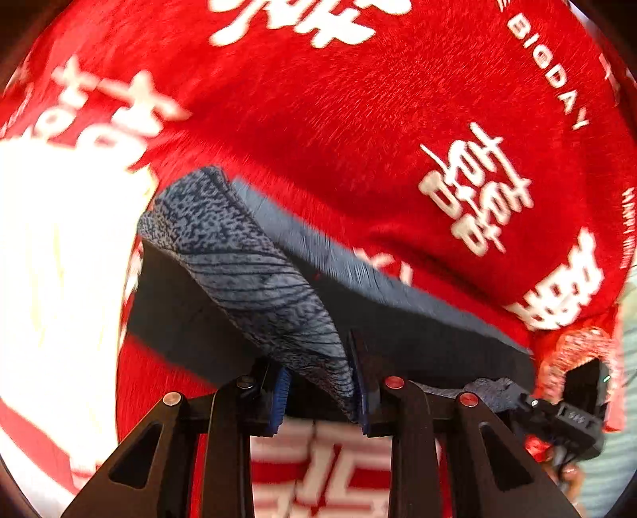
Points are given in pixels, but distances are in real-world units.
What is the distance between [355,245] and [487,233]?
0.22 m

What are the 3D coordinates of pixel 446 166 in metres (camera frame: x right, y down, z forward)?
(0.168, -0.138, 0.275)

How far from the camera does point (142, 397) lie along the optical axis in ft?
0.52

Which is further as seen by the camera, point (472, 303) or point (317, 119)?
point (472, 303)

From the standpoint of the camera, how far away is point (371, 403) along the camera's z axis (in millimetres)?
69

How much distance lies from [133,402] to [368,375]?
217 millimetres

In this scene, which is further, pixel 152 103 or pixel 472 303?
pixel 472 303

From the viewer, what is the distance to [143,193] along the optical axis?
223mm

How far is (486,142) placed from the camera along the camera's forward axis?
23.8 centimetres

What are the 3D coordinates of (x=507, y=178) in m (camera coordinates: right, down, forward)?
(0.272, -0.134, 0.261)

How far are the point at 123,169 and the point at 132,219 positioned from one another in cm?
8.3

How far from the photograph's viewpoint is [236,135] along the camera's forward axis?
10.89 inches

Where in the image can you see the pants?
[255, 258]

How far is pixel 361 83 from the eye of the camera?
0.21 metres

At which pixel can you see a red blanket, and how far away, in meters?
(358, 119), 0.247 meters

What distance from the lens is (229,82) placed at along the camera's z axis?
21.1 centimetres

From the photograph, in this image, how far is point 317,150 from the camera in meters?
0.28

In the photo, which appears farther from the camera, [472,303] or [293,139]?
[472,303]

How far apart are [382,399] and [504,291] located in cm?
48.9
